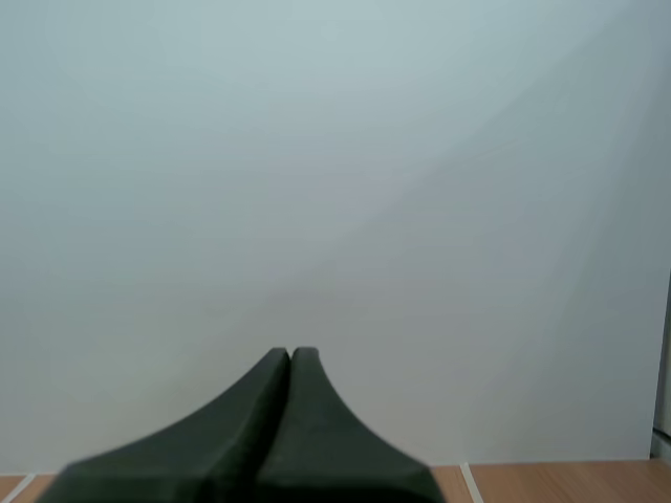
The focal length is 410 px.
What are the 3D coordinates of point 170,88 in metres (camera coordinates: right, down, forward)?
(-0.191, -0.190, 0.458)

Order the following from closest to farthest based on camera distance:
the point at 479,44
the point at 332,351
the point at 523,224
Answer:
1. the point at 479,44
2. the point at 523,224
3. the point at 332,351

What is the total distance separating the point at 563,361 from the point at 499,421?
118 mm

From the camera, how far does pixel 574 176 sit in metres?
0.477

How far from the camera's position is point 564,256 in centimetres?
49.7

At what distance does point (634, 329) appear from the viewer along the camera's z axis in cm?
51.7

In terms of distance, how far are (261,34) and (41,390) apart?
1.799ft

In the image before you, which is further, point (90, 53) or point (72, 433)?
point (72, 433)

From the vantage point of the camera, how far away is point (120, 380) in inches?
21.49

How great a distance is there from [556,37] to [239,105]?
36.1cm

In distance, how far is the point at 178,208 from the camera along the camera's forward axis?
48.9cm

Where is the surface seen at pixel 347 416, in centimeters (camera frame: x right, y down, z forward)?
(0.2, 3.0, 7.6)

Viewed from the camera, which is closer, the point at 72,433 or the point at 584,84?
the point at 584,84

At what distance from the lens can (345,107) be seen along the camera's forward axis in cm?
46.1

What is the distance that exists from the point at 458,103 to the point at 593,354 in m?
0.367

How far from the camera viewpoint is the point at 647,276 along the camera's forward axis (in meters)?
0.502

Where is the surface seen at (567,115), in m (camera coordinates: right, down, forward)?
(0.263, -0.161, 0.462)

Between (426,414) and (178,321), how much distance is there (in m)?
0.351

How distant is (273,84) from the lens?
45.6 centimetres

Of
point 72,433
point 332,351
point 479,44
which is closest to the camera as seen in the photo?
point 479,44

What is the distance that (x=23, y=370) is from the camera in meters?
0.546

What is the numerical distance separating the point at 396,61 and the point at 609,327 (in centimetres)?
42.4
